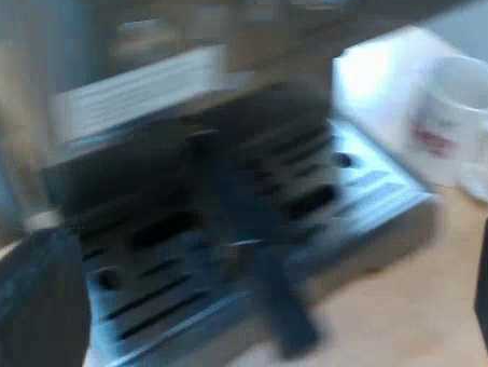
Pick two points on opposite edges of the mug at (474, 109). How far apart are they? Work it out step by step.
True span ≈ 11.7 cm
Opposite edges: (456, 185), (486, 63)
Apparent span = √((486 − 456)² + (185 − 63)²) = 126 px
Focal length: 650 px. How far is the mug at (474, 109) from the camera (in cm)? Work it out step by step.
Distance = focal length × true span ÷ apparent span = 650 × 11.7 ÷ 126 = 60.4 cm
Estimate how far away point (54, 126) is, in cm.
24.4
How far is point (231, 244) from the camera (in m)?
0.281
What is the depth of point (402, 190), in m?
0.514
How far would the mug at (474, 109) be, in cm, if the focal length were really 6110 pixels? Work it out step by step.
Distance = focal length × true span ÷ apparent span = 6110 × 11.7 ÷ 126 = 567.4 cm
